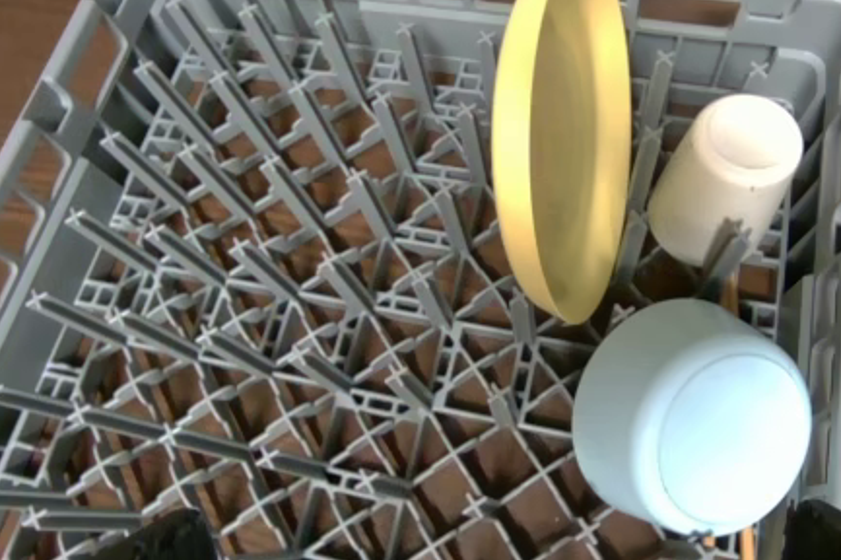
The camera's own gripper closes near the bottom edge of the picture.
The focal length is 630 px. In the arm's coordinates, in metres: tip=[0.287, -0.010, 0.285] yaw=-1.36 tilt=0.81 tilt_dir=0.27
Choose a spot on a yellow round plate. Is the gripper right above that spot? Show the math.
Yellow round plate: pixel (560, 131)
Where the gripper would land: (515, 543)
Gap right in the image ≈ 0.027 m
Gap up in the image ≈ 0.210 m
Image right, in the arm's axes = (cos(yaw), sin(yaw)) = (cos(-1.36), sin(-1.36)) = (0.209, -0.978)
Image up, in the arm's axes = (-sin(yaw), cos(yaw)) = (0.978, 0.209)
Move = gap right · image right + gap up · image up = 0.027 · (0.209, -0.978) + 0.210 · (0.978, 0.209) = (0.211, 0.017) m
New position = tip + move = (0.287, -0.010) + (0.211, 0.017) = (0.498, 0.007) m
Length of the move = √(0.211² + 0.017²) = 0.212 m
Lined up (within 0.02 m)? 0.212 ≥ 0.02, so no
